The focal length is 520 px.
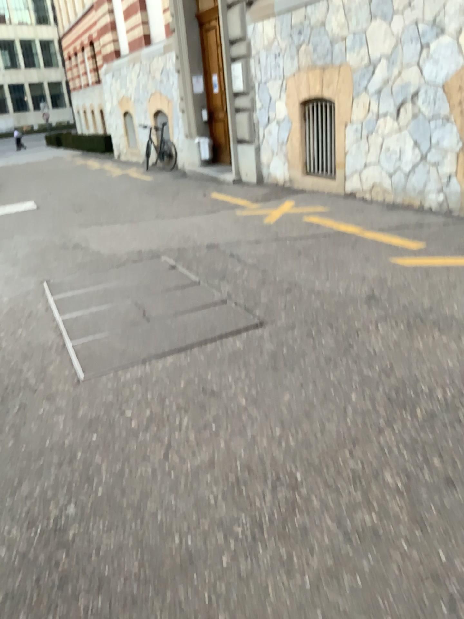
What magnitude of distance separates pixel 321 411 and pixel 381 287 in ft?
4.99

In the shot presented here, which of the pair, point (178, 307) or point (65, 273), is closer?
point (178, 307)

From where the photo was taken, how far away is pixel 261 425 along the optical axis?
2.24m

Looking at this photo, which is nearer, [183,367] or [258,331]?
[183,367]

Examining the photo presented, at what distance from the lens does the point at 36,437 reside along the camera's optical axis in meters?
2.41

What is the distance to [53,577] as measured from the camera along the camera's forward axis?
1650 millimetres

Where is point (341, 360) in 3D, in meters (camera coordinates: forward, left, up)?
(2.68, -0.57, -0.30)

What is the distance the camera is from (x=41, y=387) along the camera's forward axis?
2.87 metres

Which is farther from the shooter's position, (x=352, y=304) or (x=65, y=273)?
(x=65, y=273)

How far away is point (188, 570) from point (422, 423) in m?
1.11

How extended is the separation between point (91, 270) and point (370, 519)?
3.73 metres

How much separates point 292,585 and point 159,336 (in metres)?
1.98

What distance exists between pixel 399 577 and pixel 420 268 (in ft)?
8.88

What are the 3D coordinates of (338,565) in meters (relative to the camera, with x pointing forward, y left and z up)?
(1.54, -0.32, -0.78)

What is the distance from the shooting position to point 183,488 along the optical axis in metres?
1.95

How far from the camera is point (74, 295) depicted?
422 centimetres

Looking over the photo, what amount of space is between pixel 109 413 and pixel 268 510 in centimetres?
104

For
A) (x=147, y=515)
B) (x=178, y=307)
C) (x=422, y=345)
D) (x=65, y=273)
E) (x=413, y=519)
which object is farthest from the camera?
(x=65, y=273)

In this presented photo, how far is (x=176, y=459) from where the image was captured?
211cm

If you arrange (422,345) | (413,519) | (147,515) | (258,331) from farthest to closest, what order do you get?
1. (258,331)
2. (422,345)
3. (147,515)
4. (413,519)

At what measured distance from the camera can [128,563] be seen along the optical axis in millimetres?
1657

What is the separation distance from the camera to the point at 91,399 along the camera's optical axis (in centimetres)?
266

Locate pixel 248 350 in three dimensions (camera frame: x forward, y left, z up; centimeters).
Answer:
(293, -10, -27)
